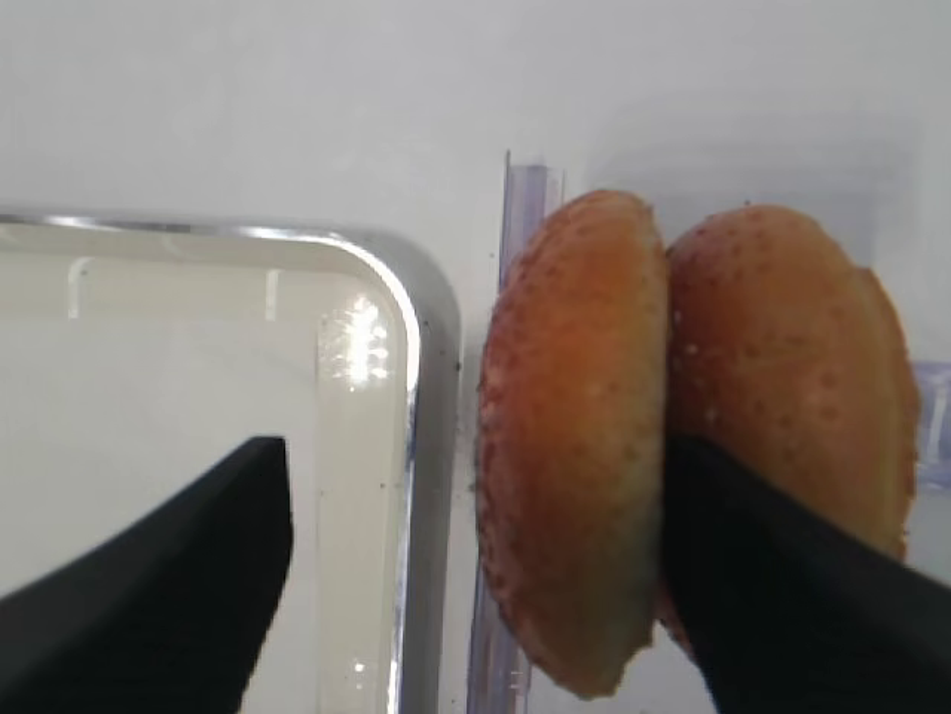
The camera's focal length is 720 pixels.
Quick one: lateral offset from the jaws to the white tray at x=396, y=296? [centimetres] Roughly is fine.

left 2 cm

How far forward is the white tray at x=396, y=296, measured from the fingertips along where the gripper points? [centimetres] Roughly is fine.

7 cm

